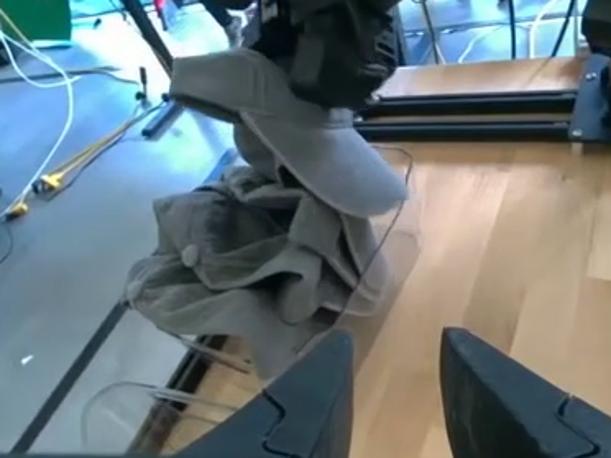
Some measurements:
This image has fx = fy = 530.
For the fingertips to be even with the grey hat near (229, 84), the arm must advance 0.295 m.
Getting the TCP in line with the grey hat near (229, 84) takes 0.092 m to the left and 0.047 m up.
